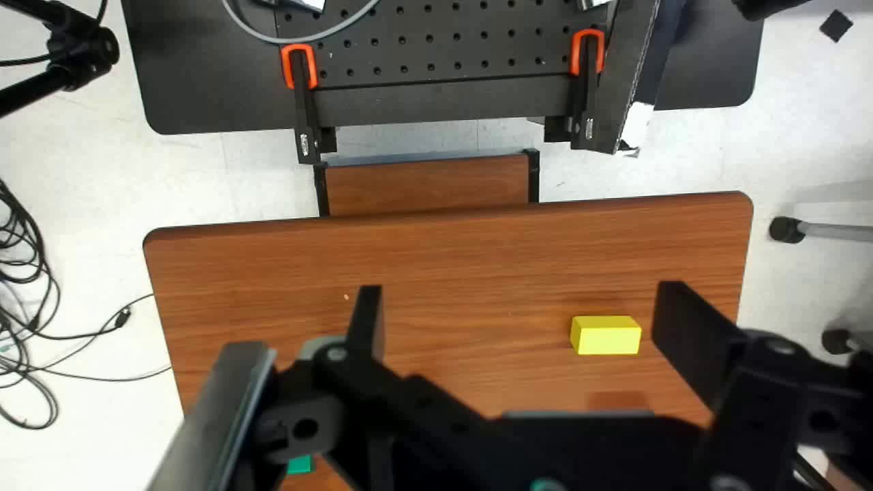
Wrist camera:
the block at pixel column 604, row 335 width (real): 38 mm
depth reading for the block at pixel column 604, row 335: 499 mm
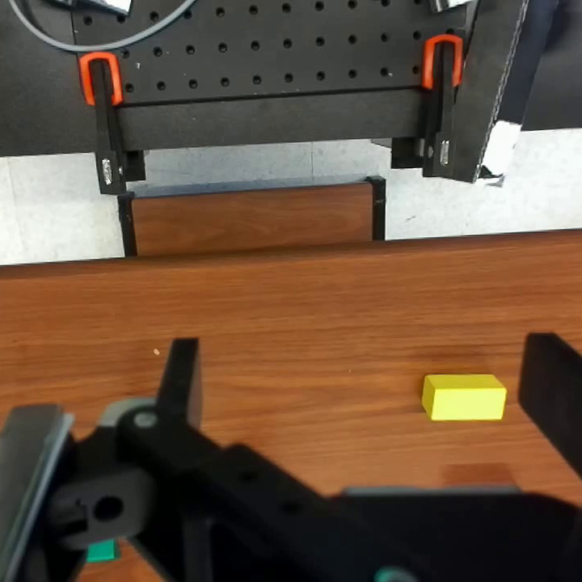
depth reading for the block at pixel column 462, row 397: 500 mm
